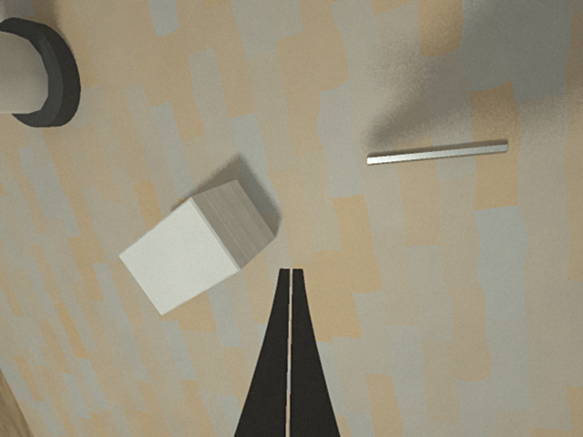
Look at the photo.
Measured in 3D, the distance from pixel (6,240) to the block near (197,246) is 33.9 cm.
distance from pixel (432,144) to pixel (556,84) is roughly 6.9 cm
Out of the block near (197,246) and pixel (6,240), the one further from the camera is pixel (6,240).
